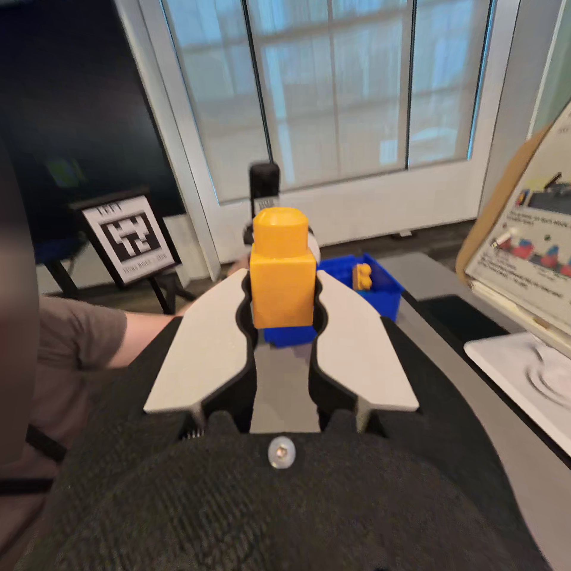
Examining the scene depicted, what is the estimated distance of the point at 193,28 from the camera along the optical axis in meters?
2.194

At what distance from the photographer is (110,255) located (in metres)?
0.853

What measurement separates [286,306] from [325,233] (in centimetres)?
304.0

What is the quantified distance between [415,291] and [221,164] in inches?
106.00

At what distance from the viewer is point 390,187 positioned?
2.849m

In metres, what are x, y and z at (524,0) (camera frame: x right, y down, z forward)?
(2.128, -2.541, 2.134)

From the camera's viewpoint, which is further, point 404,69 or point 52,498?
point 404,69

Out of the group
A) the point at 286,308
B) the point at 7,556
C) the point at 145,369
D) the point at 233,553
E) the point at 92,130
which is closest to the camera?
the point at 233,553

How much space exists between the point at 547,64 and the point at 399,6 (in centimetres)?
139.1

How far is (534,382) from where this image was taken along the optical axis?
1.174 feet

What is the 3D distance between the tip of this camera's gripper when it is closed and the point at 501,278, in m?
0.367

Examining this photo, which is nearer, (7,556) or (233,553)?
(233,553)

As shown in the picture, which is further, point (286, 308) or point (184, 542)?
point (286, 308)

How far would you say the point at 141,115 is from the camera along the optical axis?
1189 millimetres

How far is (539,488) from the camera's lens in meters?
0.263

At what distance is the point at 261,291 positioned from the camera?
0.383 feet

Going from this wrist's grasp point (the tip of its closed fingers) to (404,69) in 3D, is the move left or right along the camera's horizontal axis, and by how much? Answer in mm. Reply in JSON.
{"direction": "right", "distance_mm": 1203}

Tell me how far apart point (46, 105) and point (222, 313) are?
1.775m

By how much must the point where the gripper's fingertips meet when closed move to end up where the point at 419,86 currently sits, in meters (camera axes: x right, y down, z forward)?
(1.396, -2.067, 2.349)

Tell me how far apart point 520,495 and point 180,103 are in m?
3.195

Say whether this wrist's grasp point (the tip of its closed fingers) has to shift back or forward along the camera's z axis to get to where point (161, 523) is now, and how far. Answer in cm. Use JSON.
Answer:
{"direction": "back", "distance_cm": 10.4}

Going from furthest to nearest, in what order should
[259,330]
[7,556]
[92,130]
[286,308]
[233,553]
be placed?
[92,130] → [259,330] → [7,556] → [286,308] → [233,553]

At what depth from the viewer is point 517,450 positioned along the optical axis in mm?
296

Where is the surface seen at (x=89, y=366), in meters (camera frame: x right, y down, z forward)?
(-0.341, 0.140, 0.416)

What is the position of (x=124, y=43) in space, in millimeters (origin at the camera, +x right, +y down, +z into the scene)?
(-719, -1081, 1071)

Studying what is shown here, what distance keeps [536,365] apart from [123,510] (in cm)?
55.2

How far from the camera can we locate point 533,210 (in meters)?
0.317
